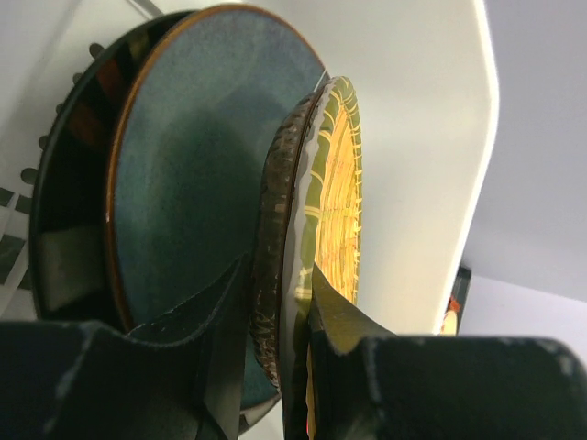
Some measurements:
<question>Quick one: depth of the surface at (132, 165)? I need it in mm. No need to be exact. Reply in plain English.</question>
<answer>Maybe 127 mm.</answer>
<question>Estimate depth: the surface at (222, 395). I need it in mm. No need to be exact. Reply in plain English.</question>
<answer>About 94 mm from the camera.</answer>
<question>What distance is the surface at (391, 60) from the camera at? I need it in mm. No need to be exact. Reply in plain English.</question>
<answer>I'd say 257 mm.</answer>
